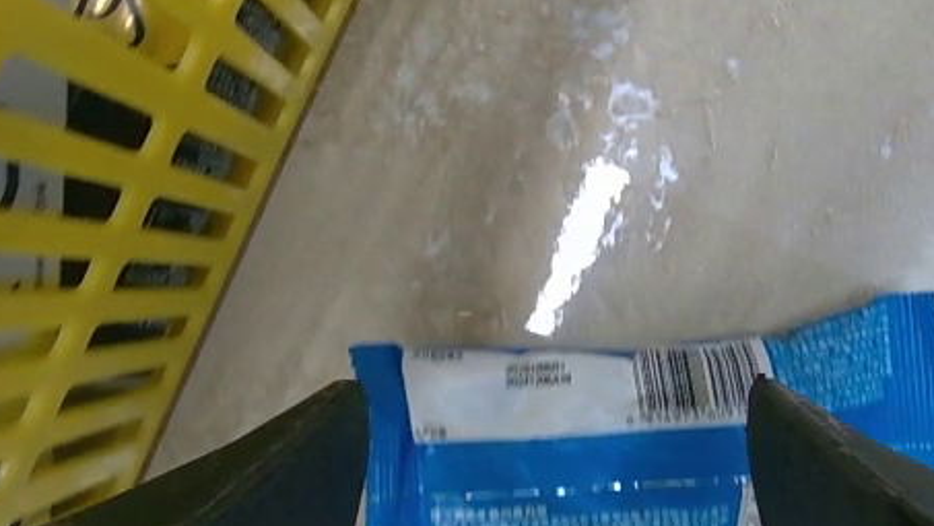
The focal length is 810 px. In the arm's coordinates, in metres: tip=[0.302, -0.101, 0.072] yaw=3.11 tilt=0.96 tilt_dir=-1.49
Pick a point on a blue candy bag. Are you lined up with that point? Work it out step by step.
Blue candy bag: at (549, 456)
Where the gripper would land, going straight down: (580, 394)
Error right in the image ~ -0.008 m
Error up in the image ~ -0.014 m
Image right, in the arm's axes = (cos(yaw), sin(yaw)) = (cos(3.11), sin(3.11)) = (-1.000, 0.032)
Image up, in the arm's axes = (-sin(yaw), cos(yaw)) = (-0.032, -1.000)
Move = error right * image right + error up * image up = -0.008 * (-1.000, 0.032) + (-0.014) * (-0.032, -1.000) = (0.008, 0.014) m
Goal = tip + move = (0.302, -0.101) + (0.008, 0.014) = (0.310, -0.087) m
Length of the move = sqrt(0.008**2 + 0.014**2) = 0.016 m
Lined up (within 0.02 m)? 0.016 < 0.02, so yes
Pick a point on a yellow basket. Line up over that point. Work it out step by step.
Yellow basket: at (62, 248)
Where the gripper would land, going straight down: (580, 394)
Error right in the image ~ -0.082 m
Error up in the image ~ 0.026 m
Image right, in the arm's axes = (cos(yaw), sin(yaw)) = (cos(3.11), sin(3.11)) = (-1.000, 0.032)
Image up, in the arm's axes = (-sin(yaw), cos(yaw)) = (-0.032, -1.000)
Move = error right * image right + error up * image up = -0.082 * (-1.000, 0.032) + 0.026 * (-0.032, -1.000) = (0.081, -0.029) m
Goal = tip + move = (0.302, -0.101) + (0.081, -0.029) = (0.383, -0.130) m
Length of the move = sqrt(0.081**2 + (-0.029)**2) = 0.086 m
Lined up before the move (within 0.02 m)? 0.086 >= 0.02, so no
